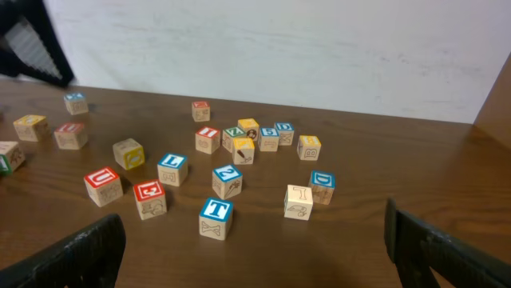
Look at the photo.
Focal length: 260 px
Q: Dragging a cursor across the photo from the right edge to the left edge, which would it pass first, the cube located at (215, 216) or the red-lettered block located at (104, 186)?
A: the cube
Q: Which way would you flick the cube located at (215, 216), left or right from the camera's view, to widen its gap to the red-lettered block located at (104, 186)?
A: right
